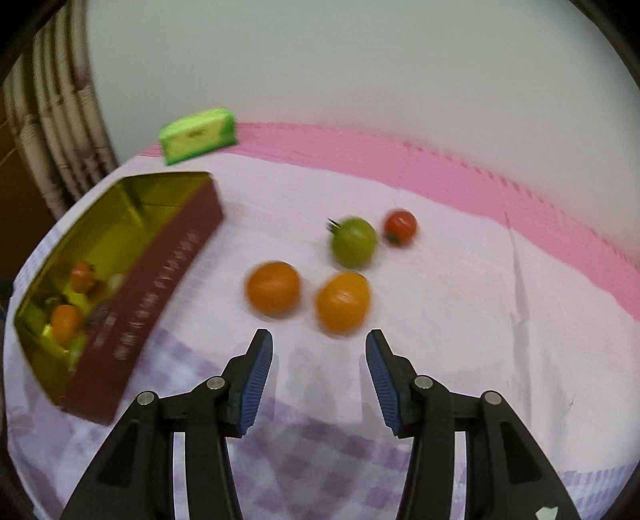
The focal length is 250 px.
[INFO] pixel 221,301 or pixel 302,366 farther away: Pixel 221,301
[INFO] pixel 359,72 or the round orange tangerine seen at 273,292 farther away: Pixel 359,72
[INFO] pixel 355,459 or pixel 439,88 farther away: Pixel 439,88
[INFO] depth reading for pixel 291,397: 0.128 m
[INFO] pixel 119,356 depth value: 0.116 m
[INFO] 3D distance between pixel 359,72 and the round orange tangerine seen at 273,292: 0.371 m
